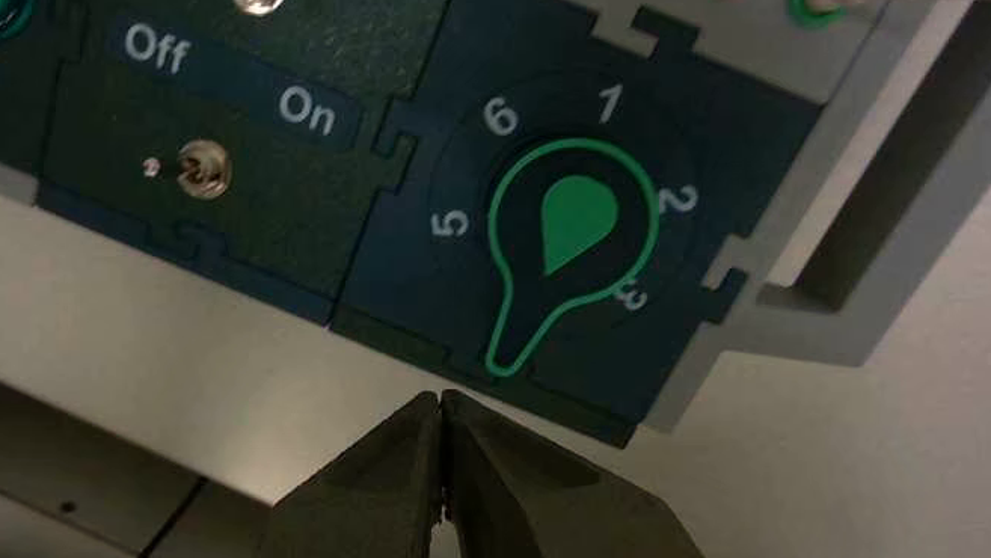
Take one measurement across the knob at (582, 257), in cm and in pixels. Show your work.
Physical span ≈ 3.9 cm
Edge pixels: (492, 256), (648, 258)
Span in pixels = √((648 - 492)² + (258 - 256)²) = 156 px
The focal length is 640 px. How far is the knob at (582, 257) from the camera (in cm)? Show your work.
Distance from the camera = focal length × physical span / span in pixels = 640 × 3.9 / 156 = 16.0 cm
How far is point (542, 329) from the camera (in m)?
0.17
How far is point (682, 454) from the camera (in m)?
0.29
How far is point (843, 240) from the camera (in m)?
0.18
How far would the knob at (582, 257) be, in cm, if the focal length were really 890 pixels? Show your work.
Distance from the camera = focal length × physical span / span in pixels = 890 × 3.9 / 156 = 22.2 cm
